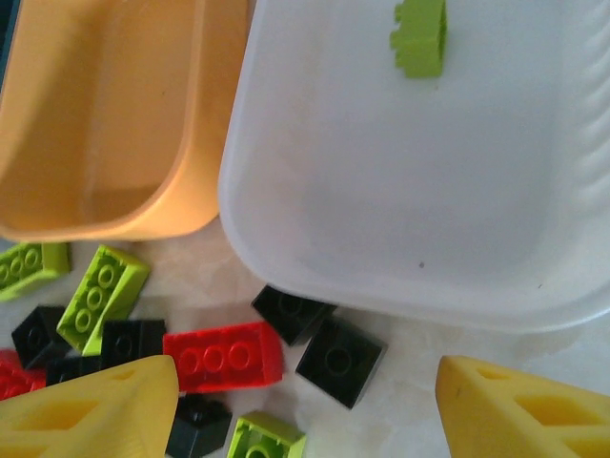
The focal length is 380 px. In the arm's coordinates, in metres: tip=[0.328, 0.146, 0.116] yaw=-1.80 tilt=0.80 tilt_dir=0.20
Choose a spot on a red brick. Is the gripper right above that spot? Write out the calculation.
Red brick: at (223, 355)
Where the gripper would land: (378, 355)
Gap right in the image ≈ -0.082 m
Gap up in the image ≈ -0.001 m
Image right, in the arm's axes = (cos(yaw), sin(yaw)) = (cos(-1.80), sin(-1.80)) = (-0.227, -0.974)
Image up, in the arm's axes = (-sin(yaw), cos(yaw)) = (0.974, -0.227)
Move = gap right × image right + gap up × image up = -0.082 × (-0.227, -0.974) + (-0.001) × (0.974, -0.227) = (0.018, 0.080) m
Target = tip + move = (0.328, 0.146) + (0.018, 0.080) = (0.346, 0.226) m
Length of the move = √(0.018² + 0.080²) = 0.082 m
Lined up (within 0.02 m)? 0.082 ≥ 0.02, so no
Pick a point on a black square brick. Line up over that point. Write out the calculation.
Black square brick: at (341, 361)
Where the gripper would land: (378, 355)
Gap right in the image ≈ -0.017 m
Gap up in the image ≈ -0.002 m
Image right, in the arm's axes = (cos(yaw), sin(yaw)) = (cos(-1.80), sin(-1.80)) = (-0.227, -0.974)
Image up, in the arm's axes = (-sin(yaw), cos(yaw)) = (0.974, -0.227)
Move = gap right × image right + gap up × image up = -0.017 × (-0.227, -0.974) + (-0.002) × (0.974, -0.227) = (0.002, 0.017) m
Target = tip + move = (0.328, 0.146) + (0.002, 0.017) = (0.330, 0.163) m
Length of the move = √(0.002² + 0.017²) = 0.017 m
Lined up before moving (within 0.02 m)? 0.017 < 0.02, so yes
